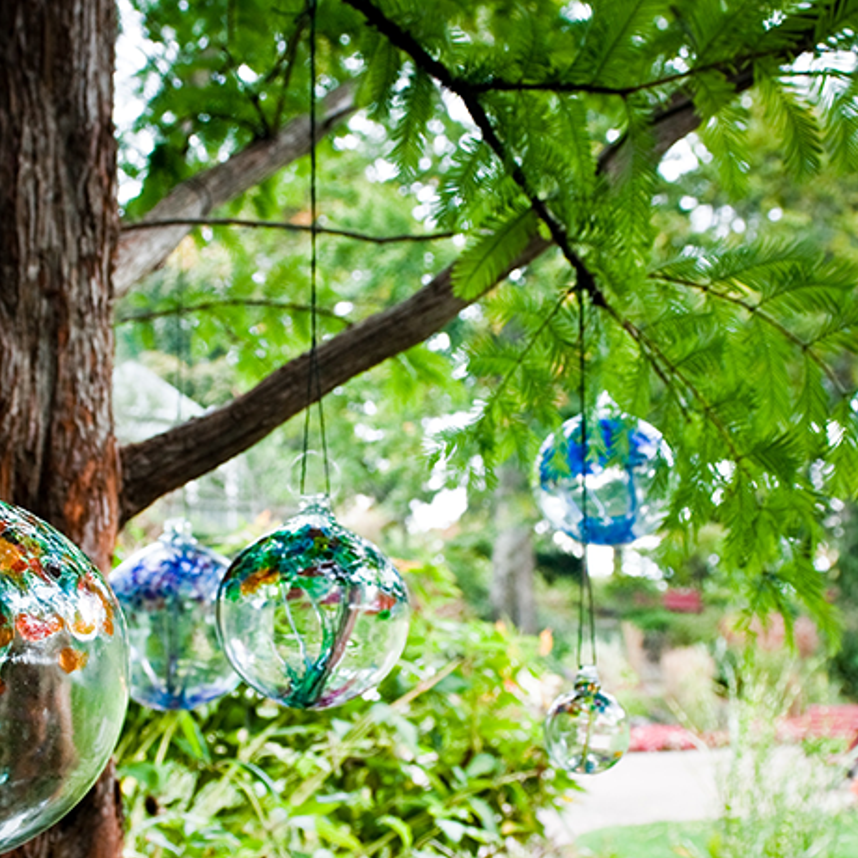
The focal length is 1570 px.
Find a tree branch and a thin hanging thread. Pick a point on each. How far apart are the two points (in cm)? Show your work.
Tree branch: at (288, 392), depth ≈ 138.3 cm
Thin hanging thread: at (584, 500), depth ≈ 131.2 cm
Gap in the image plane ≈ 26.7 cm
Depth gap = 138.3 - 131.2 = 7.1 cm
Total distance = sqrt(gap in the image plane^2 + depth gap^2) = sqrt(26.7^2 + 7.1^2) = 27.6 cm
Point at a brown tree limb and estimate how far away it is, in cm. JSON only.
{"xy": [217, 191], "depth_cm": 171.6}
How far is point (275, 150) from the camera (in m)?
1.767
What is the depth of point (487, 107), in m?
1.202
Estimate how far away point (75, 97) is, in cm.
137.4
